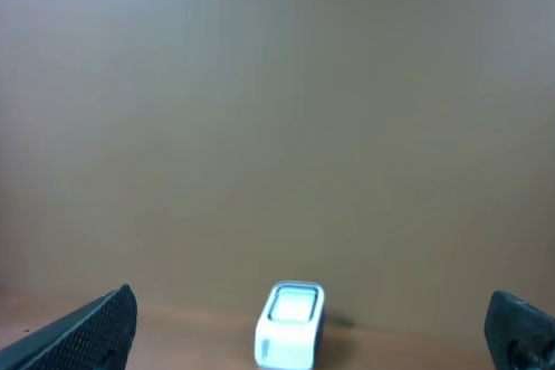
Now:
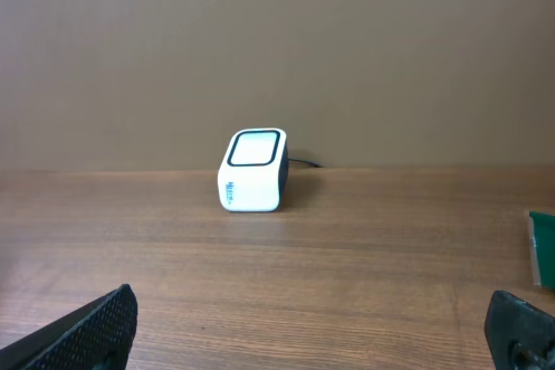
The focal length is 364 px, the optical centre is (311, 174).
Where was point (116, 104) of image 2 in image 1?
[172, 244]
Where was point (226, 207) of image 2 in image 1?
[259, 363]
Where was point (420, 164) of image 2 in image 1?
[454, 336]
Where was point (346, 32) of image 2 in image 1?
[386, 206]
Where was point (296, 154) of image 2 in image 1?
[332, 313]
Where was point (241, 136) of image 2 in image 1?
[281, 290]
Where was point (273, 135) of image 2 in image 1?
[312, 293]
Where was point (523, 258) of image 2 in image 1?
out of view
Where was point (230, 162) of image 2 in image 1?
[269, 317]
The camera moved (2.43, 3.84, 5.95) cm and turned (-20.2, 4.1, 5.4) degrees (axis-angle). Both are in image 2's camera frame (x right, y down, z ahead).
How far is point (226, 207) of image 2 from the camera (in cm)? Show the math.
Same point in image 1: (259, 363)
Lens distortion: small
Without the rotation = (259, 363) rotated by (20.2, -4.1, -5.4) degrees = (250, 226)
Disparity in x = 250 − 226 = 24 px
Pixels from centre = 250 − 311 = -61 px
Depth = (focal length × move right − pixels from centre × move ahead) ÷ disparity = (364 × 2.43 − (-61) × 5.95) ÷ 24 = (884.52 − (-362.95)) ÷ 24 = 1247.47 ÷ 24 = 52.0 cm
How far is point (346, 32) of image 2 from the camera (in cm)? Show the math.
Same point in image 1: (386, 206)
Lens distortion: small
Without the rotation = (386, 206) rotated by (20.2, -4.1, -5.4) degrees = (358, 70)
Disparity in y = 70 − 32 = 38 px
Pixels from centre = 70 − 174 = -104 px
Depth = (focal length × move down − pixels from centre × move ahead) ÷ disparity = (364 × 3.84 − (-104) × 5.95) ÷ 38 = (1397.76 − (-618.8)) ÷ 38 = 2016.56 ÷ 38 = 53.1 cm
